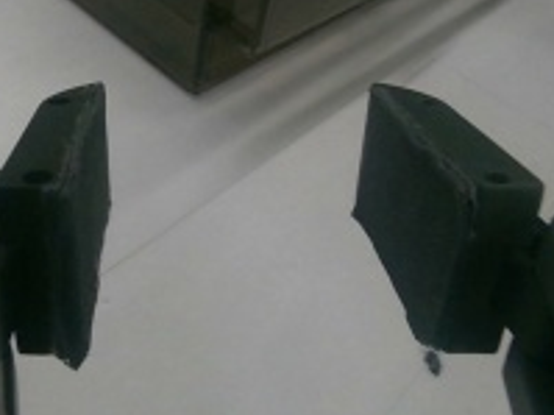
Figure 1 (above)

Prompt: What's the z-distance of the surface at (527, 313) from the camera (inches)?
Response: 3.4

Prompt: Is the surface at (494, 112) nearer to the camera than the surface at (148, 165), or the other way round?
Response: surface at (148, 165)

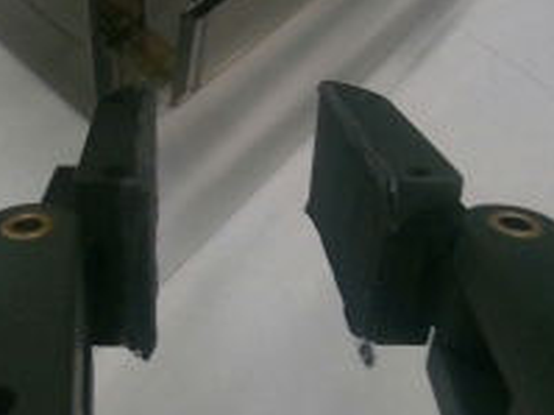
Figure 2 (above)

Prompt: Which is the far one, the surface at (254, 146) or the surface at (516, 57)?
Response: surface at (516, 57)

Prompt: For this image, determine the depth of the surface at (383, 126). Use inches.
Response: 3.8

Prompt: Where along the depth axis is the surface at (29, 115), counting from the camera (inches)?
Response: 6.7

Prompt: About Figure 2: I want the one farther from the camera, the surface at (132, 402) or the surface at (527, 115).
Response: surface at (527, 115)

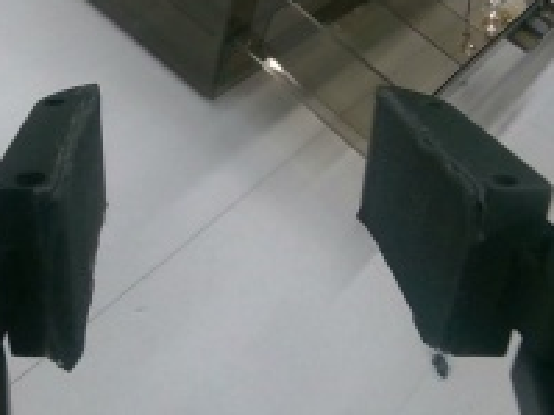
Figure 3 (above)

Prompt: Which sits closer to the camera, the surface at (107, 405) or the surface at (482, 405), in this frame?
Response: surface at (107, 405)

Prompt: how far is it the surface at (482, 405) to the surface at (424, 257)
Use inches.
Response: 5.6

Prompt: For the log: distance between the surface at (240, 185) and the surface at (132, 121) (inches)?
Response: 2.1

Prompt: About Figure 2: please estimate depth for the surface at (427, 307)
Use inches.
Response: 3.5

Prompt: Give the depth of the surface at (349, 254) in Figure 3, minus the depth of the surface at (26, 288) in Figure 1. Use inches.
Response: 6.2

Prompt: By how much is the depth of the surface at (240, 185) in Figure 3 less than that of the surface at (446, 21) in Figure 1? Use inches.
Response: 3.7

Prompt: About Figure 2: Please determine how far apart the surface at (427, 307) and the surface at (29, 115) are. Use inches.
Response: 5.1

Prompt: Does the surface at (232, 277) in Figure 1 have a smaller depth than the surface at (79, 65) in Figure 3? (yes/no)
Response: Yes.

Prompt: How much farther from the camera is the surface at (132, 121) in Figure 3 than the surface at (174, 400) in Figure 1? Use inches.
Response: 3.0

